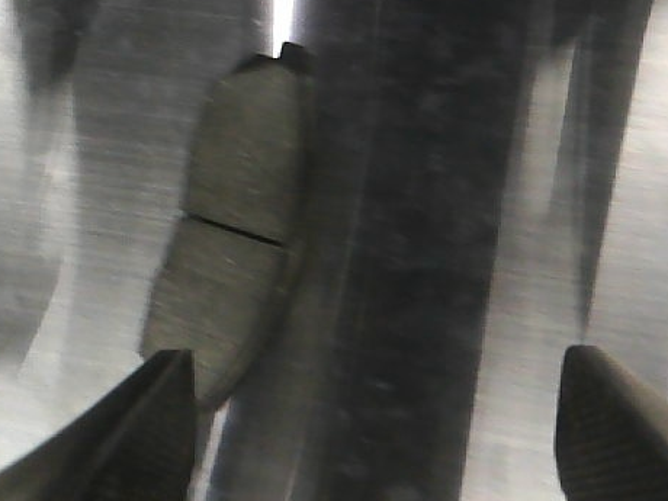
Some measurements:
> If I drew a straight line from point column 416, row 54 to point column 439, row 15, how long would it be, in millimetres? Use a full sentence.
In the real scene, point column 416, row 54 and point column 439, row 15 are separated by 13 millimetres, point to point.
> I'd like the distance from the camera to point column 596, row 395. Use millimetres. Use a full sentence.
The depth at point column 596, row 395 is 100 millimetres.
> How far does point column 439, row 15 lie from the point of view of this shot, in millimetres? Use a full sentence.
Looking through the camera, point column 439, row 15 is about 207 millimetres away.
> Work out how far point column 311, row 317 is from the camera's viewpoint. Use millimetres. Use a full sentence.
As far as I can tell, point column 311, row 317 is 223 millimetres from the camera.
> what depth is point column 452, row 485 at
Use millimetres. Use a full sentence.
The estimated depth of point column 452, row 485 from the camera is 219 millimetres.
